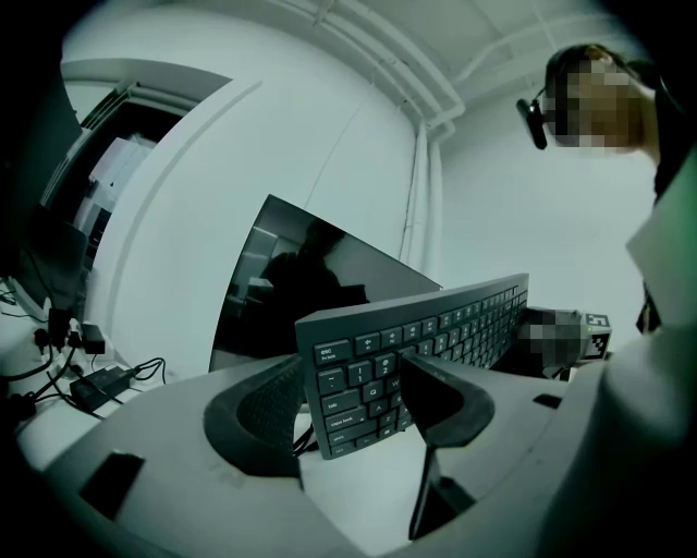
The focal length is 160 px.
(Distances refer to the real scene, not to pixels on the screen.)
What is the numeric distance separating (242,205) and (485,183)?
1.54m

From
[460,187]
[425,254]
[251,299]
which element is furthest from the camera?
[460,187]

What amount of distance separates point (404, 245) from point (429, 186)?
0.68 m

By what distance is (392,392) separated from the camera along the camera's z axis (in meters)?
0.10

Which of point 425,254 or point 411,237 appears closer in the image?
point 411,237

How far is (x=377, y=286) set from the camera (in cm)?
40.1

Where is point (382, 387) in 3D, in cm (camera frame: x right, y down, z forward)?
(2.0, 7.1, 9.4)

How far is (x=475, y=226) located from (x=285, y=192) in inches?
45.76

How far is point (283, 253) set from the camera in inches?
11.36

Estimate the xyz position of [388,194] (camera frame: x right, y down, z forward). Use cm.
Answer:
(19.7, -44.9, 81.8)

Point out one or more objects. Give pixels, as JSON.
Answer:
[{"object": "keyboard", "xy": [437, 337]}]

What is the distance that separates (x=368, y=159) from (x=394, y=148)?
339mm

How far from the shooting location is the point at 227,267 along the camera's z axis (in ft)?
1.32

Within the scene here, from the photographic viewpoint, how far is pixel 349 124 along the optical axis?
2.275 ft

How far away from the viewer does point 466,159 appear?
114.2cm

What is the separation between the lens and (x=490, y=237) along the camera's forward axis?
84.2 centimetres

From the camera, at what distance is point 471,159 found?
43.49 inches

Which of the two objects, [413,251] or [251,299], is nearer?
[251,299]
